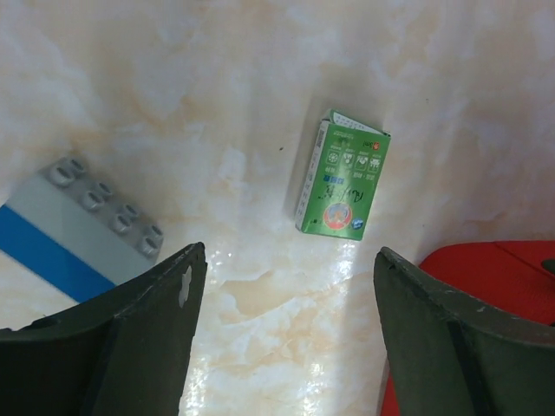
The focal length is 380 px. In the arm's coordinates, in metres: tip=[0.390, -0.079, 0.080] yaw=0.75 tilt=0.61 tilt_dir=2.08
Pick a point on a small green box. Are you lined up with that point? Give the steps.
Small green box: pixel (349, 151)
Where the gripper would land if lowered vertically: (267, 213)
Gap right in the image ~ 0.038 m
Gap up in the image ~ 0.036 m
Image right, in the arm's axes = (cos(yaw), sin(yaw)) = (cos(0.75), sin(0.75)) = (0.732, 0.682)
Image up, in the arm's axes = (-sin(yaw), cos(yaw)) = (-0.682, 0.732)
Move = gap right * image right + gap up * image up = 0.038 * (0.732, 0.682) + 0.036 * (-0.682, 0.732) = (0.003, 0.052) m
New position = tip + move = (0.390, -0.079) + (0.003, 0.052) = (0.393, -0.027) m
Length of the move = sqrt(0.003**2 + 0.052**2) = 0.052 m
Lined up (within 0.02 m)? 0.052 >= 0.02, so no
